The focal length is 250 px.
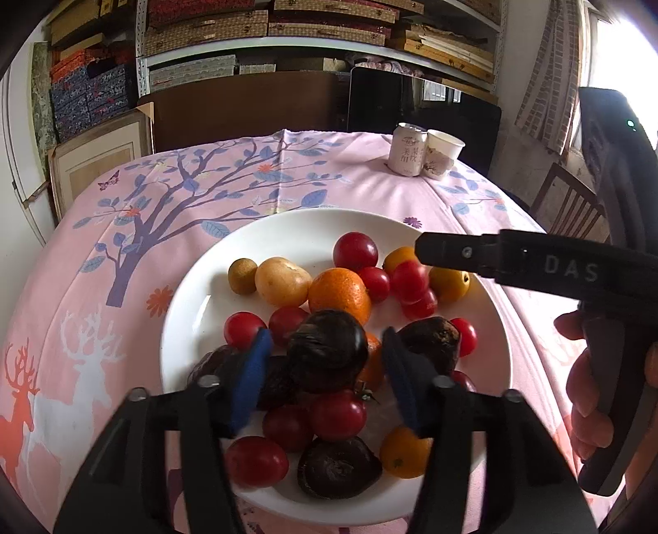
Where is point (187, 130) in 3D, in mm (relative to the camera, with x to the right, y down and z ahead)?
(-597, -611, 854)

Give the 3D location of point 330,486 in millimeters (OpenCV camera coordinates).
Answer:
(2, 111, 95)

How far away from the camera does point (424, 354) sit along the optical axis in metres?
0.13

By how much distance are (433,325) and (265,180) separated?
327 mm

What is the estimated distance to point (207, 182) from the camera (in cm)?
35.8

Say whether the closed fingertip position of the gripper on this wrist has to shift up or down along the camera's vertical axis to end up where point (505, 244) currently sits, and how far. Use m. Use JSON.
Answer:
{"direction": "up", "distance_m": 0.044}

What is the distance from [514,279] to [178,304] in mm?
194

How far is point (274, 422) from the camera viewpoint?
116 millimetres

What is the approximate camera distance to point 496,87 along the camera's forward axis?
1.00 meters

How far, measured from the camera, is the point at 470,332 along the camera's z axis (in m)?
0.17

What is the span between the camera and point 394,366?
0.09 metres

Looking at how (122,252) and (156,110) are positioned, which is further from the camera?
(156,110)

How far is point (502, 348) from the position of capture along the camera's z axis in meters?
0.16

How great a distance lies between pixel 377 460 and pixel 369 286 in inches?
4.90

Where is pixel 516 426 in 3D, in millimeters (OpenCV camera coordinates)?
(56, 46, 48)

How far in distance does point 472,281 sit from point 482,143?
1434mm

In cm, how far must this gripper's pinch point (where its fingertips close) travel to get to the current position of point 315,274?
10.2

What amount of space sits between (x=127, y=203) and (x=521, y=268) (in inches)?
18.52

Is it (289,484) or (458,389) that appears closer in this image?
(458,389)

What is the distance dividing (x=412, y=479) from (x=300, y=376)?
0.349ft

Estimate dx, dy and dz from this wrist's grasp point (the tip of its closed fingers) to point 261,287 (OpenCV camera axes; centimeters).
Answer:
(-4.5, -2.3, 4.5)

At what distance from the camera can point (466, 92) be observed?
986 millimetres

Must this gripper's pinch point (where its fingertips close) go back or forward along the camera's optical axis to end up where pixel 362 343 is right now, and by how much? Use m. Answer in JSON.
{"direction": "back", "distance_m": 0.020}

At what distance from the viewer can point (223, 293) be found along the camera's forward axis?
7.54 inches

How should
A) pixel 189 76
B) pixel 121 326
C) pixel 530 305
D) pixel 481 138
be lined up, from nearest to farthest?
pixel 121 326 < pixel 530 305 < pixel 189 76 < pixel 481 138

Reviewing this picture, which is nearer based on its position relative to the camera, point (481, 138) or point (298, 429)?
point (298, 429)

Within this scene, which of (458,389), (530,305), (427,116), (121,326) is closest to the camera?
(458,389)
